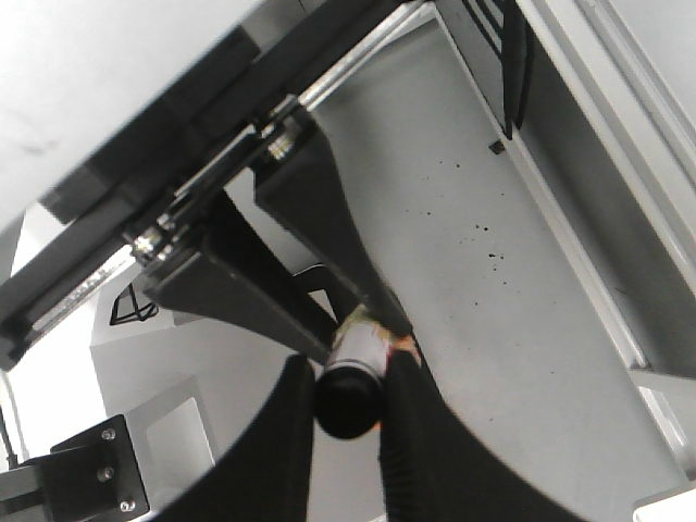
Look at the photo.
Query: In this photo, does the surface at (656, 48) lie less than 20 inches from the point the shot was taken from?
Result: yes
Query: Which lies at the greater depth: the surface at (390, 189) or the surface at (598, 358)?
Result: the surface at (390, 189)
Query: Need depth of the surface at (572, 323) from the camera. Roughly is fine. Don't use digits.
Result: forty inches
Query: Of the surface at (66, 411) and the surface at (636, 30), which one is farther from the camera?
Result: the surface at (66, 411)
Query: How far does the surface at (461, 358) lie from the point of view of this shot? Roughly is fine. Don't use digits.
Result: forty-two inches
